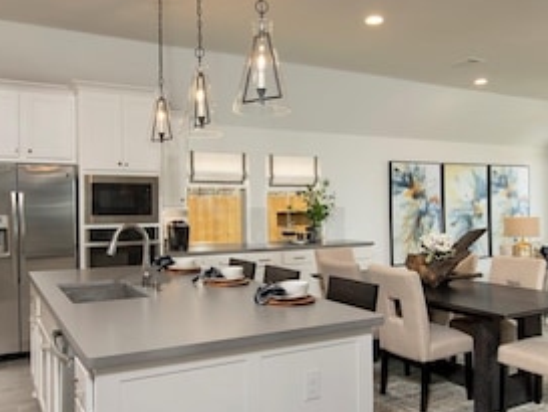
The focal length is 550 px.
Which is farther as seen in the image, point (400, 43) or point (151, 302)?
point (400, 43)

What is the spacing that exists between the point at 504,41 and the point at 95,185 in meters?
4.24

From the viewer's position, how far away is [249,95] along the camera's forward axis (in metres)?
2.84

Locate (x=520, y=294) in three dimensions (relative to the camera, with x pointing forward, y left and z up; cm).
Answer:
(381, -174, -63)

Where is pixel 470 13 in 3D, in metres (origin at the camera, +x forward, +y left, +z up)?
(4.65, -1.65, 1.60)

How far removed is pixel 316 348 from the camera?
86.2 inches

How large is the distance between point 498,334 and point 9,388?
3613mm

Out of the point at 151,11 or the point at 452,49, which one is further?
the point at 452,49

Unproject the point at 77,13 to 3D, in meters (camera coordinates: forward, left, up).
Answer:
(4.52, 1.60, 1.55)

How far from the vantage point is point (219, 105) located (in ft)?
20.7

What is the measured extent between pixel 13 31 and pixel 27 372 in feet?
9.63

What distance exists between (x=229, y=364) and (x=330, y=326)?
43 cm

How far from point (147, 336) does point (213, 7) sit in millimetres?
3159

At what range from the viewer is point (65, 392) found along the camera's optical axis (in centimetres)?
222

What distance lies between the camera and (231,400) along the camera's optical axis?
6.58 ft

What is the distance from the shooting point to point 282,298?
2.56 m

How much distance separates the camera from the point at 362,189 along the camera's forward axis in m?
7.82

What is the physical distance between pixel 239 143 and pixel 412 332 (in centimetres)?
387

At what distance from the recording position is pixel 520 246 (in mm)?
7808

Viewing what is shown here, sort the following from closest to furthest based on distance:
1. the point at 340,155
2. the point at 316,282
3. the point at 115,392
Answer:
the point at 115,392 < the point at 316,282 < the point at 340,155

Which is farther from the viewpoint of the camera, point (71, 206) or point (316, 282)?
point (316, 282)

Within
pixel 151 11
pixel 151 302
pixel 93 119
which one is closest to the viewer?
pixel 151 302

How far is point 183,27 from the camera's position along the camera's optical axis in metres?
4.87
